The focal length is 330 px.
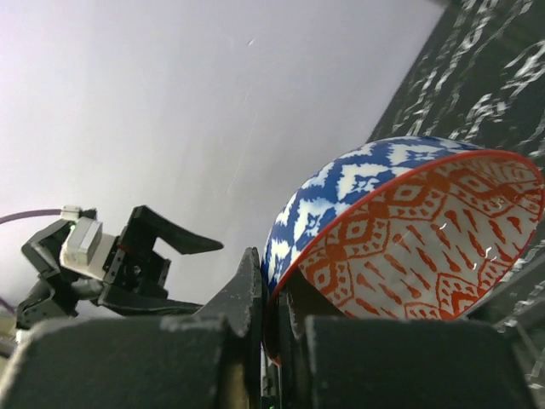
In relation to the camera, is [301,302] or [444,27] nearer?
[301,302]

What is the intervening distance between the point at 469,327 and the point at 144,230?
46.1 cm

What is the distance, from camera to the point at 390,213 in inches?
6.36

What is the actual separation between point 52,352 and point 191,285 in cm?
90.5

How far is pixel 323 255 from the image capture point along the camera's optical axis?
0.16m

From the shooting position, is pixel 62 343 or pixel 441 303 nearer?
pixel 62 343

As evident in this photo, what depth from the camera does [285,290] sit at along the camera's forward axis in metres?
0.10

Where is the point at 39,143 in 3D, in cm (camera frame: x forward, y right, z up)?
(64.6, -46.3, 12.7)

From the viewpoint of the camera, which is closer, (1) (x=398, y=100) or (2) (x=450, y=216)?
(2) (x=450, y=216)

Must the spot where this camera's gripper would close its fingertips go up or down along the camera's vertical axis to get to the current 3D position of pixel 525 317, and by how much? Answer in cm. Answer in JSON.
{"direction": "down", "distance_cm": 7.4}

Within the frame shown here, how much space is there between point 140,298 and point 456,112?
468 mm

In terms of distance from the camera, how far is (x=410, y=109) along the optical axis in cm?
54.7

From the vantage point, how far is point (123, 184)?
2.330 feet

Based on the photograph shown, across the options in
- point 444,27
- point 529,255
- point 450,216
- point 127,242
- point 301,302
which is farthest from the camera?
point 444,27

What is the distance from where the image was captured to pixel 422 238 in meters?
0.17

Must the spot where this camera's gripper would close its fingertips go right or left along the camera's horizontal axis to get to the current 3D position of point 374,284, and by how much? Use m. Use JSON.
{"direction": "right", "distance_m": 0.052}

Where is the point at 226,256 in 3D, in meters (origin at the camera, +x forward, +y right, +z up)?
(0.838, -0.123, -0.120)

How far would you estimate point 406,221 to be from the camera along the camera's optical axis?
16.3 cm

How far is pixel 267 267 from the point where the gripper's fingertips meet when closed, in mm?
36

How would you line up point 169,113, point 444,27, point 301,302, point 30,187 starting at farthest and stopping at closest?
1. point 30,187
2. point 169,113
3. point 444,27
4. point 301,302

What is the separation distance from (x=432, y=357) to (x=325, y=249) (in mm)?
131

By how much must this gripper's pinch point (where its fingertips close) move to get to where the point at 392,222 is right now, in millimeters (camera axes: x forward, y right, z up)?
(15, 59, 12)

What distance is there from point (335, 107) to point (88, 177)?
1.730 feet

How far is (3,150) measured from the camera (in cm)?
64.9

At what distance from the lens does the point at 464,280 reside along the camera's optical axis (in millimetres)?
161

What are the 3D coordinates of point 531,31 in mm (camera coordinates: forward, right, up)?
(370, 286, 198)

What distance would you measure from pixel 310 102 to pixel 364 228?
0.52 meters
